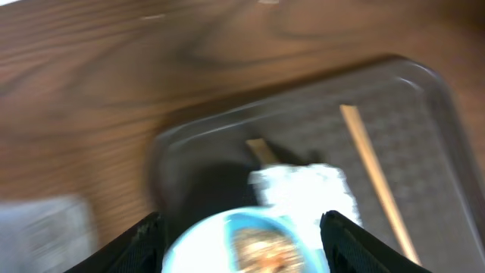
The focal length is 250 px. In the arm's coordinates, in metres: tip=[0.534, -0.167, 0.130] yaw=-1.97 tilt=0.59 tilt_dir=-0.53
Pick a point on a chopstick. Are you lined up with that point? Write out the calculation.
Chopstick: at (349, 110)
Spot straight below the gripper: (229, 191)
Gap right in the image ≈ 0.117 m
Gap up in the image ≈ 0.079 m
Image right, in the arm's axes = (cos(yaw), sin(yaw)) = (cos(-1.97), sin(-1.97)) = (-0.389, -0.921)
Image up, in the arm's axes = (-sin(yaw), cos(yaw)) = (0.921, -0.389)
Move = gap right × image right + gap up × image up = 0.117 × (-0.389, -0.921) + 0.079 × (0.921, -0.389) = (0.027, -0.138) m
New position = tip + move = (0.534, -0.167) + (0.027, -0.138) = (0.561, -0.305) m
Length of the move = √(0.027² + (-0.138)²) = 0.141 m
Lined up (within 0.02 m)? 0.141 ≥ 0.02, so no
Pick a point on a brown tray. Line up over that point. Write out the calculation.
Brown tray: at (202, 161)
Spot straight below the gripper: (229, 191)
Gap right in the image ≈ -0.025 m
Gap up in the image ≈ 0.026 m
Image right, in the arm's axes = (cos(yaw), sin(yaw)) = (cos(-1.97), sin(-1.97)) = (-0.389, -0.921)
Image up, in the arm's axes = (-sin(yaw), cos(yaw)) = (0.921, -0.389)
Move = gap right × image right + gap up × image up = -0.025 × (-0.389, -0.921) + 0.026 × (0.921, -0.389) = (0.034, 0.013) m
New position = tip + move = (0.534, -0.167) + (0.034, 0.013) = (0.568, -0.154) m
Length of the move = √(0.034² + 0.013²) = 0.036 m
Lined up before the move (within 0.02 m)? 0.036 ≥ 0.02, so no
